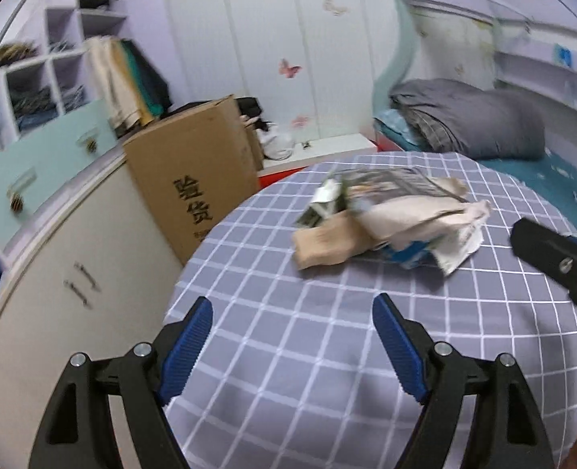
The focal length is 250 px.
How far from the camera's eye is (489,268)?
192 mm

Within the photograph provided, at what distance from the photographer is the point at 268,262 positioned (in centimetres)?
27.6

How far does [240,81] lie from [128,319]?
1.375 m

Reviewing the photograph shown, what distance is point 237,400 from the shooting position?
0.520ft

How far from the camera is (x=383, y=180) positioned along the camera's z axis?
0.221 meters

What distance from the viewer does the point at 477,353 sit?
13.8cm

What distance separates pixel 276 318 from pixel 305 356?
4.7cm

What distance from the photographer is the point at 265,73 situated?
125.4cm

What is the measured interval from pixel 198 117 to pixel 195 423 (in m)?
0.850

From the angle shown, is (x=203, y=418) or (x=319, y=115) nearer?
(x=203, y=418)

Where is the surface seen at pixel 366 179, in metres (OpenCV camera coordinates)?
(0.076, -0.053, 0.230)

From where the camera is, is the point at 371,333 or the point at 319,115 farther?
the point at 319,115

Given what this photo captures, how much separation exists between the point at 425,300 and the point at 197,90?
1.587m

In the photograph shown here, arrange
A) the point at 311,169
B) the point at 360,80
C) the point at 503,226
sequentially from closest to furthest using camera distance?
the point at 503,226 → the point at 311,169 → the point at 360,80

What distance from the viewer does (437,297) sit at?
0.191 m

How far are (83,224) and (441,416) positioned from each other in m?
0.886

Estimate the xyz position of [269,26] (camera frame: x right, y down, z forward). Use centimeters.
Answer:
(-11.6, -120.7, 106.4)

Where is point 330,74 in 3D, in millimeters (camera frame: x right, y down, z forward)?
(256, -973, 1270)

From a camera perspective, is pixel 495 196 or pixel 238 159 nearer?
pixel 495 196

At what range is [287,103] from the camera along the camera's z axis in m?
1.380

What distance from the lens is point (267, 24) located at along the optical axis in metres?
1.054

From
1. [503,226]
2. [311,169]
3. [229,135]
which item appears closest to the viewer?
[503,226]

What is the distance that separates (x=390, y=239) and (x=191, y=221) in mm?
966
